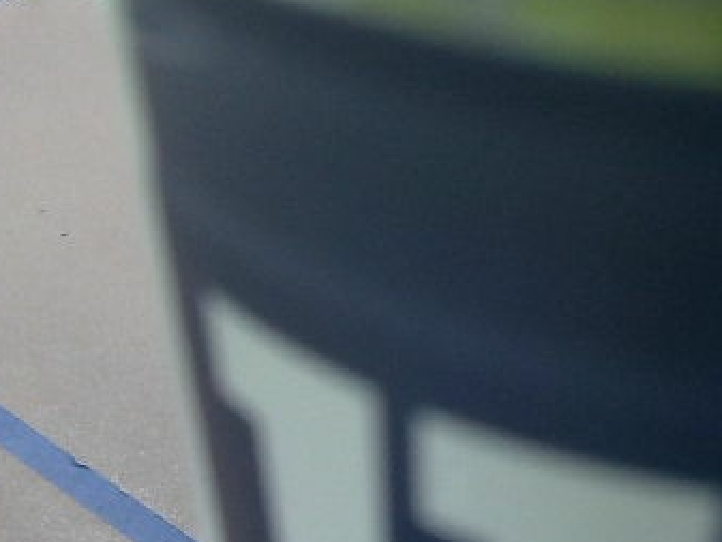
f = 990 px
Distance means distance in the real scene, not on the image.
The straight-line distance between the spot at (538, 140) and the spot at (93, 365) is 9 inches.
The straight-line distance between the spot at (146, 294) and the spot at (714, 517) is 11 inches.
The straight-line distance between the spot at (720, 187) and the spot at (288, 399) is 3 inches.
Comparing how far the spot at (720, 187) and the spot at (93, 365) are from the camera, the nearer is the spot at (720, 187).
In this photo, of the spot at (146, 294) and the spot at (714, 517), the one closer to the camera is the spot at (714, 517).
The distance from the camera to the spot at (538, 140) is 6 inches.
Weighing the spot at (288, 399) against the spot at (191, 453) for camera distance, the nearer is the spot at (288, 399).
